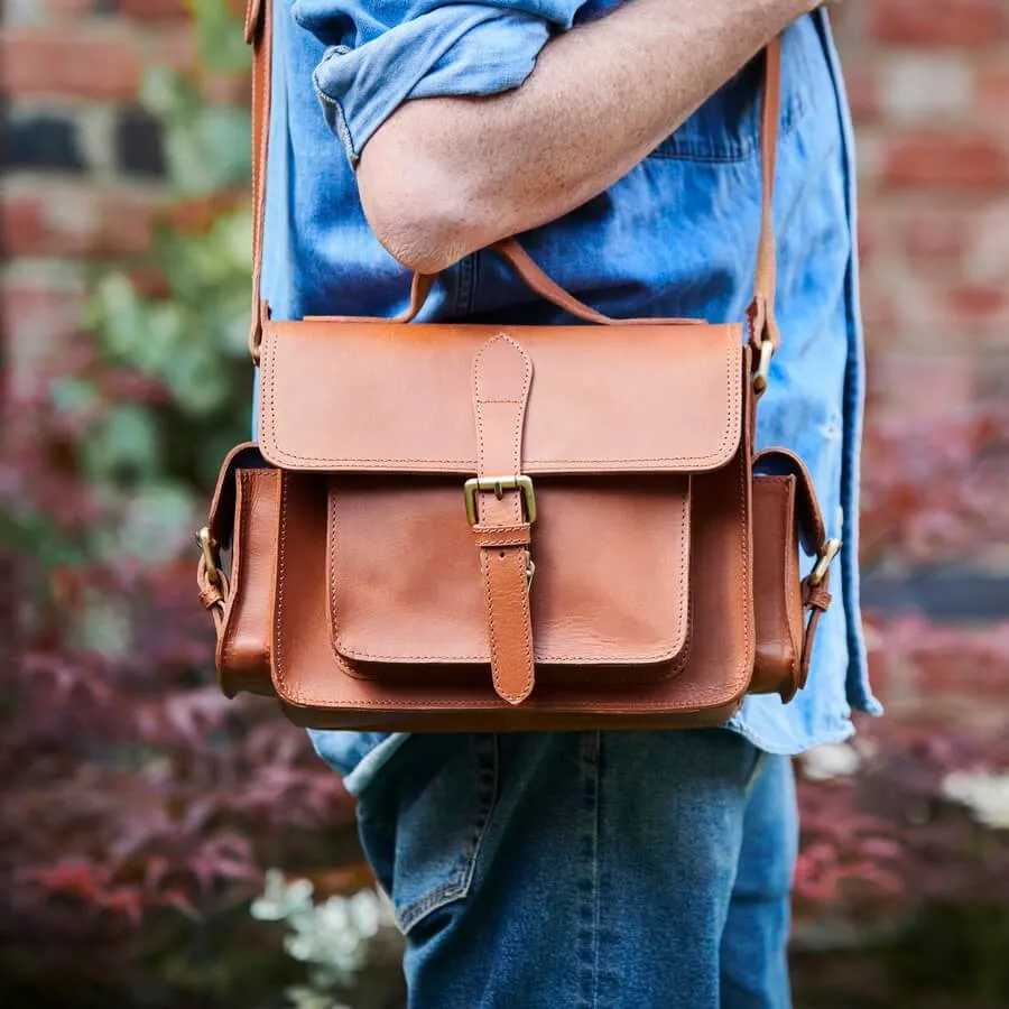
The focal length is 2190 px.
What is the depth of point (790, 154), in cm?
134.8
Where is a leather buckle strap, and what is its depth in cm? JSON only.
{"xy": [503, 512], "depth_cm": 119.3}
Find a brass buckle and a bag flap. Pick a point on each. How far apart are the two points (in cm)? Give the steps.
Brass buckle: at (499, 493), depth ≈ 119.3 cm
Bag flap: at (434, 398), depth ≈ 121.8 cm
Gap in the image plane ≈ 6.4 cm
Depth gap = 121.8 - 119.3 = 2.5 cm
Straight-line distance = sqrt(gap in the image plane^2 + depth gap^2) = sqrt(6.4^2 + 2.5^2) = 6.9 cm
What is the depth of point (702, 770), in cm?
130.3
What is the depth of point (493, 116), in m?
1.164
